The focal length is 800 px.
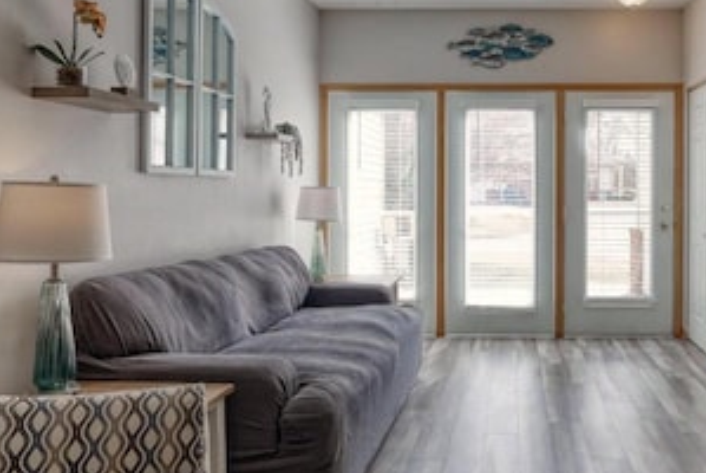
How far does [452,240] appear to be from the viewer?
638cm

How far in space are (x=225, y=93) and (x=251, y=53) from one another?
2.01ft

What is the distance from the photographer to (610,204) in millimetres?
6076

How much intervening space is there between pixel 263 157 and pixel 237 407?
268cm

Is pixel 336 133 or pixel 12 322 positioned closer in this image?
pixel 12 322

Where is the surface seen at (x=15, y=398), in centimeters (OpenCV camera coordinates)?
(-84, 41, 228)

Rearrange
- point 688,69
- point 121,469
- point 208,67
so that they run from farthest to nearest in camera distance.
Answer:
point 688,69, point 208,67, point 121,469

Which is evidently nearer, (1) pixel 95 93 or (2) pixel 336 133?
(1) pixel 95 93

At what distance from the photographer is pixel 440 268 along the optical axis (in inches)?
252

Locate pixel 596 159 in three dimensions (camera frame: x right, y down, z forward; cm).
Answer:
(193, -61, 607)

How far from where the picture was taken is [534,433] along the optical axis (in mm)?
3850

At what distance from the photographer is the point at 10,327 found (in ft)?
9.46

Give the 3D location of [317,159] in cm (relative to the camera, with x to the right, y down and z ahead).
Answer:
(-25, -62, 653)

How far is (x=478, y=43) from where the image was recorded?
6231mm

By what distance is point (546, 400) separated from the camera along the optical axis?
4437 mm

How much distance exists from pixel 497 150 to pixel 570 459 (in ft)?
10.7

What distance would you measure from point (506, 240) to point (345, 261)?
1309 mm

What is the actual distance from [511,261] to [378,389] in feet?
9.89

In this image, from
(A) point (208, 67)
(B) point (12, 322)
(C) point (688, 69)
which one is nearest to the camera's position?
(B) point (12, 322)

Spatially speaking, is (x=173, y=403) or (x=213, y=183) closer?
(x=173, y=403)

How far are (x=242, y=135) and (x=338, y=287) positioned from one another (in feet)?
3.57

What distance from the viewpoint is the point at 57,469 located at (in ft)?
7.23

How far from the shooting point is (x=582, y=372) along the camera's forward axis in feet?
16.6
